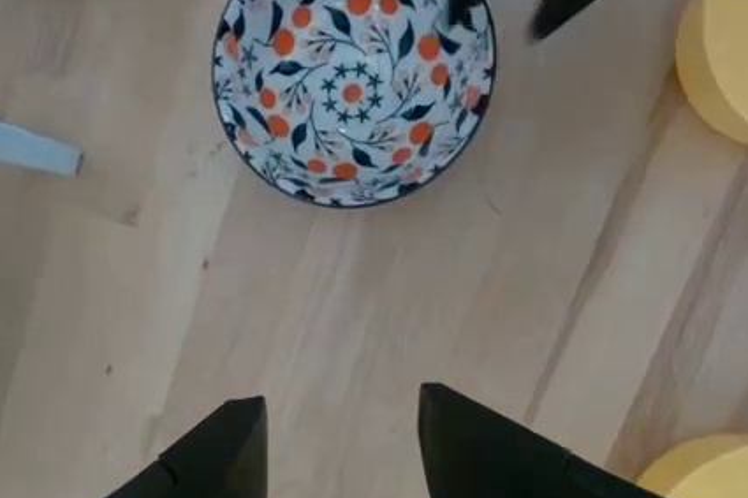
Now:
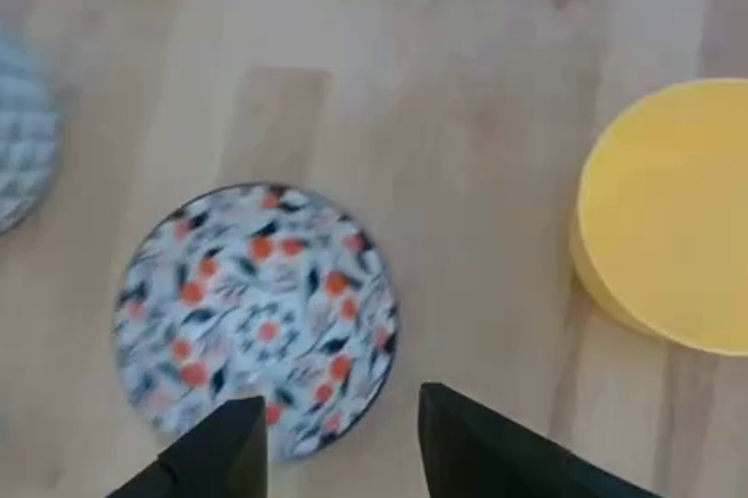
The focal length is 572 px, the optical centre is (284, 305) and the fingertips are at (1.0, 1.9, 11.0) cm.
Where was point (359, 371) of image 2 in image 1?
[441, 134]
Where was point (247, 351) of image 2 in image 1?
[329, 110]
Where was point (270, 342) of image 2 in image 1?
[353, 104]
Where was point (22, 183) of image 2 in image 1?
out of view
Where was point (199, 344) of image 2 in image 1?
[284, 96]
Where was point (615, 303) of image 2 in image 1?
[715, 97]
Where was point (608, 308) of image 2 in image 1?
[697, 105]
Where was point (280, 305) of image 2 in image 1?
[367, 68]
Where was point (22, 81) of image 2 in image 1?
out of view
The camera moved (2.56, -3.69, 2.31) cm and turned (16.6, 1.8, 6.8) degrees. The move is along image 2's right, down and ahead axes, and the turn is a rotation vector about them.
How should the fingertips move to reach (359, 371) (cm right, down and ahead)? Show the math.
Match in image 1: (441, 134)
Lens distortion: small
With the camera's turn undone = (441, 134) rotated by (-16.6, -1.8, -6.8) degrees = (404, 290)
Disparity in y = 290 - 371 = -81 px
Pixels from centre = 290 - 305 = -15 px
Depth = (focal length × move down - pixels from centre × move ahead) / disparity = (572 × (-3.69) - (-15) × 2.31) / (-81) = (-2110.68 - (-34.65)) / (-81) = -2076.03 / (-81) = 25.6 cm
Right of the camera = (x - centre x) × depth / focal length = (359 - 284) × 25.6 / 572 = 3.4 cm
Down from the camera = (y - centre y) × depth / focal length = (371 - 305) × 25.6 / 572 = 3.0 cm
From the fingertips = (right, down, depth) - fingertips = (3.4, 3.0, 25.6) - (1.0, 1.9, 11.0) = (2.4, 1.1, 14.6) cm
Between the fingers? no
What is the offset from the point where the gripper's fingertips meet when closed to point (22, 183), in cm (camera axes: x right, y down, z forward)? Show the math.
Match in image 1: out of view, so can't triangulate
Estimated depth ≈ 29.5 cm
Right of the camera ≈ -13.7 cm
Down from the camera ≈ -6.3 cm
From the fingertips = (right, down, depth) - fingertips = (-13.7, -6.3, 29.5) - (1.0, 1.9, 11.0) = (-14.7, -8.2, 18.5) cm
Between the fingers? no
